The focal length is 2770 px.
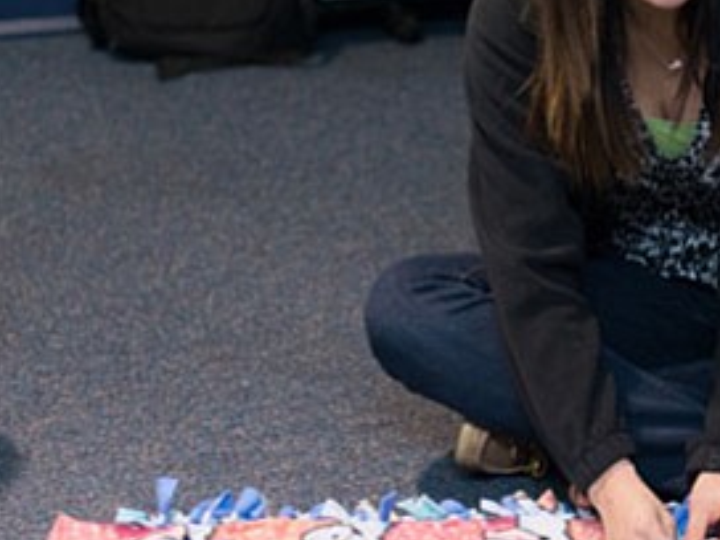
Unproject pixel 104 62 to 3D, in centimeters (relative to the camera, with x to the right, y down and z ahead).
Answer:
(-39, -32, 421)

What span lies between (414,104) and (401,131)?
0.13 m

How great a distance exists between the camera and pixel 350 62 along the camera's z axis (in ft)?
13.7

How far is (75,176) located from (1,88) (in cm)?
46

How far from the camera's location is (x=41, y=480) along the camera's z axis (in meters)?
2.74

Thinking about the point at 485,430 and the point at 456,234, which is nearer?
the point at 485,430

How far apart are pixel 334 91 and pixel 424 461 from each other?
4.50ft

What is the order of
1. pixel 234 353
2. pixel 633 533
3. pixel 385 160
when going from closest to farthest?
pixel 633 533 → pixel 234 353 → pixel 385 160

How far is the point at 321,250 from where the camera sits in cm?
336

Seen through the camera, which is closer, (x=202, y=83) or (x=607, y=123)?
(x=607, y=123)

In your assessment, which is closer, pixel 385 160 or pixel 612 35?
pixel 612 35

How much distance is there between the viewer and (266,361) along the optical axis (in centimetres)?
302

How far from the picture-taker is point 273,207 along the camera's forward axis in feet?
11.6

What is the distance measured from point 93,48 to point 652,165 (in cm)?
185

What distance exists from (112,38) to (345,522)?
1791 mm

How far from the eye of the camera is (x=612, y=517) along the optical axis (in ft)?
8.03

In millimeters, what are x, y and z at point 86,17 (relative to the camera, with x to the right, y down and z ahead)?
(-428, -395, 4308)

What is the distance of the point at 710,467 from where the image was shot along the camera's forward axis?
8.17 ft

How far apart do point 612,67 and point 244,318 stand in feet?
2.47

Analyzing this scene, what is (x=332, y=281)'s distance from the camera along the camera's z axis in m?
3.25

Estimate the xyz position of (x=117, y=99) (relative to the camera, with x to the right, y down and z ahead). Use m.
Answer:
(-0.35, -0.25, 4.03)

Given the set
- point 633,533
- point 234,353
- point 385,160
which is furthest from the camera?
point 385,160

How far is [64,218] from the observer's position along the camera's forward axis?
11.6ft
